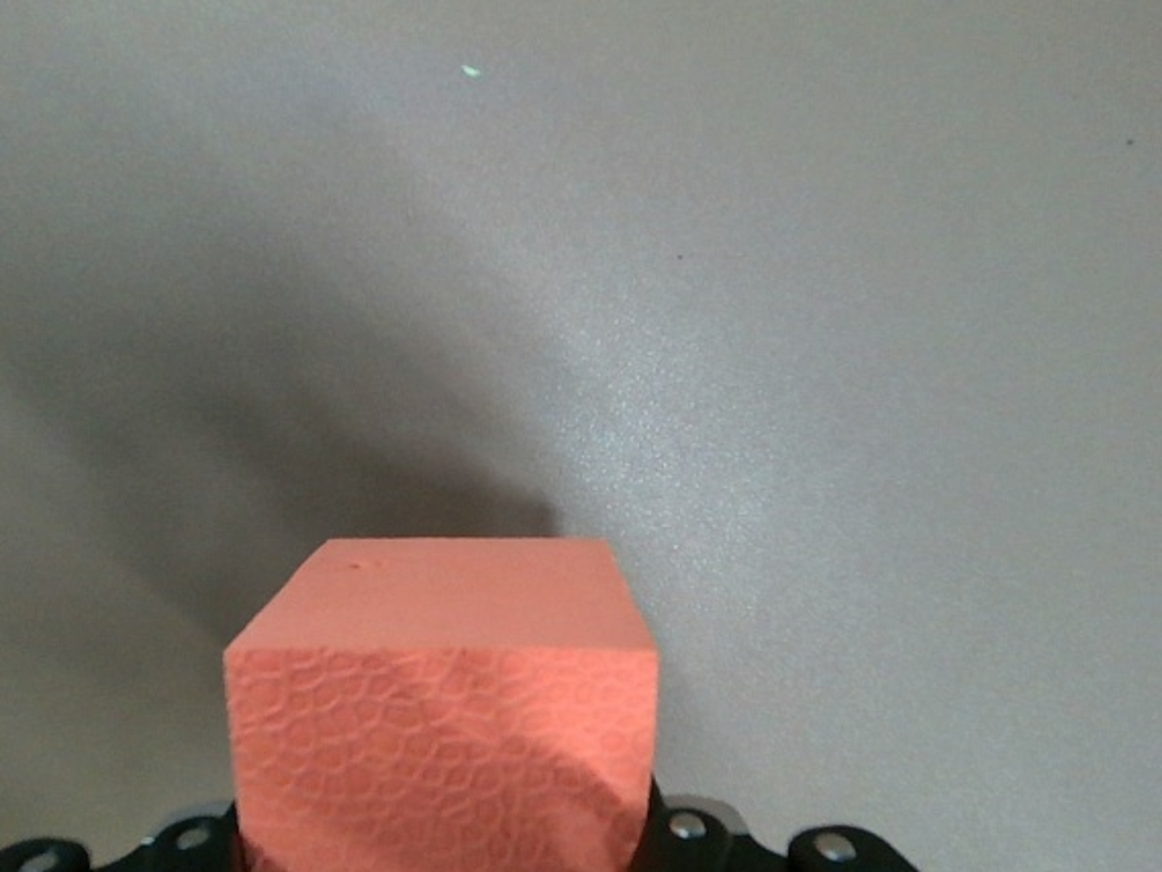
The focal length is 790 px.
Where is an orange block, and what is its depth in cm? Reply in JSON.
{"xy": [442, 701], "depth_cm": 10.5}
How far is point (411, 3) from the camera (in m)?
0.176
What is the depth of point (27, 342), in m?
0.180
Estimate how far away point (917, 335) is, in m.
0.188
